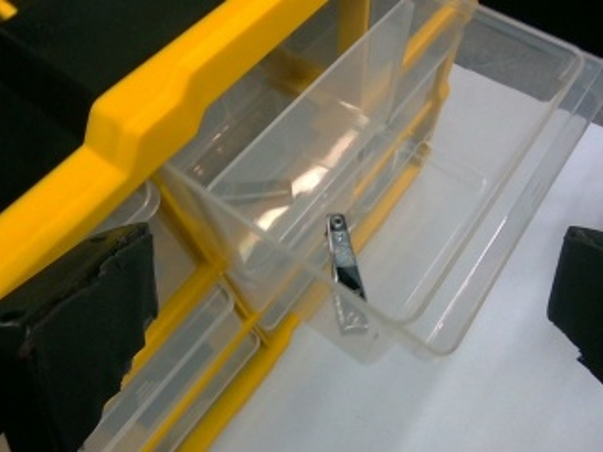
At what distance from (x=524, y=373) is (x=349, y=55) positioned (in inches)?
13.35

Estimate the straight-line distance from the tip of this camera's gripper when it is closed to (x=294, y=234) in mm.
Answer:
111

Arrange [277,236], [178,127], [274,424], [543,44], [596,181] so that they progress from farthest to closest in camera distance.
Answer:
[596,181] → [274,424] → [277,236] → [543,44] → [178,127]

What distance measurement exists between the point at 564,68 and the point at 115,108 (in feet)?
0.495

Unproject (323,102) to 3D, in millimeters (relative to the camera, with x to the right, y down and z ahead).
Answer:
(9, -48, 160)

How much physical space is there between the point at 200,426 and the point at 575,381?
1.076 feet

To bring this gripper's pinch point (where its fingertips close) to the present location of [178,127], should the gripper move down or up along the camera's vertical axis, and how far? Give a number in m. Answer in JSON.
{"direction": "up", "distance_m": 0.035}

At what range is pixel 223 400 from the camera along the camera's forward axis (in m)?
0.340

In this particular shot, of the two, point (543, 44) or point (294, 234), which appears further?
point (294, 234)

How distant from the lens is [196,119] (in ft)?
0.400

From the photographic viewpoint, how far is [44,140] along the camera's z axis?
0.386ft

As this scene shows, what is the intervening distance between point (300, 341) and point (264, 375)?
1.80 inches

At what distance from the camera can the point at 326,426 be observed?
0.350 metres

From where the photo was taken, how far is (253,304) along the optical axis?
26.6cm

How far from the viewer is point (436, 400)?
355mm

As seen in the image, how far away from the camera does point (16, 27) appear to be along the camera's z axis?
0.413ft

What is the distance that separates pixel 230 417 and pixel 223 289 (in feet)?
0.632

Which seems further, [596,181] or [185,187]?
[596,181]

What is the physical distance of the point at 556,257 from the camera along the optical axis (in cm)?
40.7

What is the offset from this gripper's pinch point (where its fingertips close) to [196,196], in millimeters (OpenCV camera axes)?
(-45, -16, 12)

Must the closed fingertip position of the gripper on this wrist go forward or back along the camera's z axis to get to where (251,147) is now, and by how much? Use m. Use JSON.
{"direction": "forward", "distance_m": 0.019}

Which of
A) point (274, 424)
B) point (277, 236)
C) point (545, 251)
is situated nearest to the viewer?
point (277, 236)

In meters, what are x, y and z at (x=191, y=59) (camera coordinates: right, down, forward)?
(-0.031, -0.047, 0.115)

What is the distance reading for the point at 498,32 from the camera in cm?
15.8

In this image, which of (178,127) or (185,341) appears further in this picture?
(185,341)

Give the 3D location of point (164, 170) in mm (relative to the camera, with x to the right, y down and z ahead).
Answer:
(-41, -17, 123)

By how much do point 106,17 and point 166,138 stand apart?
0.047 m
